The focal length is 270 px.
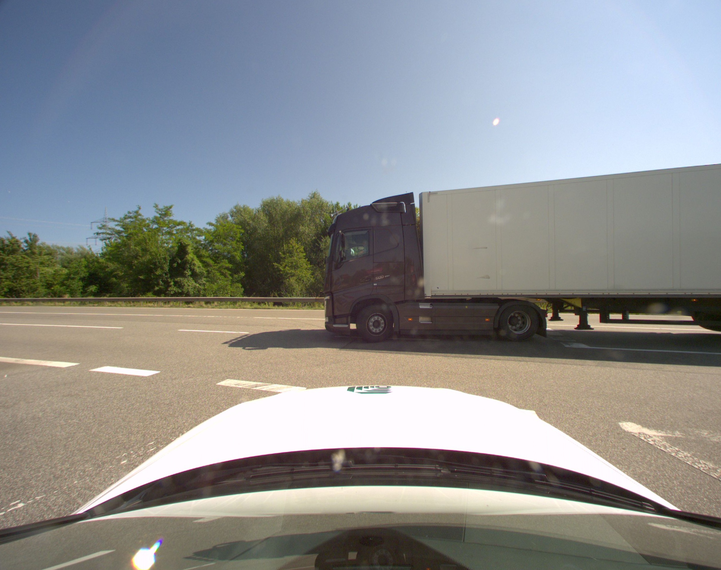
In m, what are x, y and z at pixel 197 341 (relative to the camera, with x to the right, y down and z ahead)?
(-4.79, 1.64, 7.68)

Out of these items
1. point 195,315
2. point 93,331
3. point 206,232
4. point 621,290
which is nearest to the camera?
point 621,290

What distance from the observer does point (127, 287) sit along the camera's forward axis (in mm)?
28690

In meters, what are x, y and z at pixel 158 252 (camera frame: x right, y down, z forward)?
(-18.66, -2.71, 24.31)

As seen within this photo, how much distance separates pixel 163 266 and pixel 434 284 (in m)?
26.4

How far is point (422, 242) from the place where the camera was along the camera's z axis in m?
7.19

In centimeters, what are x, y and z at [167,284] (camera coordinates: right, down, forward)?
(-1879, 15, 2553)

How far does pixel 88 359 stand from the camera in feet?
19.6

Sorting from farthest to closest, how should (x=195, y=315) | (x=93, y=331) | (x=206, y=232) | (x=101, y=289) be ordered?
(x=101, y=289) → (x=206, y=232) → (x=195, y=315) → (x=93, y=331)

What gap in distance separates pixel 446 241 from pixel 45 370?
9.06 metres

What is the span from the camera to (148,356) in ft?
19.9

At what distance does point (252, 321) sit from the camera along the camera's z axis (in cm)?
1194

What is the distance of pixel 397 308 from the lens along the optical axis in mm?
7123

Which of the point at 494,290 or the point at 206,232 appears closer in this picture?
the point at 494,290

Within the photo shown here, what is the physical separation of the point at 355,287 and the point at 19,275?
45.6 m

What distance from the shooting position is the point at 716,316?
7.28 metres

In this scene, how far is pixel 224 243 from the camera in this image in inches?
1339

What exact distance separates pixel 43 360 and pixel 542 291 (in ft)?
38.4

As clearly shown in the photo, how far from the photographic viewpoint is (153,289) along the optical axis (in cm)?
2495

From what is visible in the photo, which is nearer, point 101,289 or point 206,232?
point 206,232

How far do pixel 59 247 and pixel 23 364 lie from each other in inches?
4301

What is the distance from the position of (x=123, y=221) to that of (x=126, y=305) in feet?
62.8

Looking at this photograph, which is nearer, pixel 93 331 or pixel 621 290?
pixel 621 290
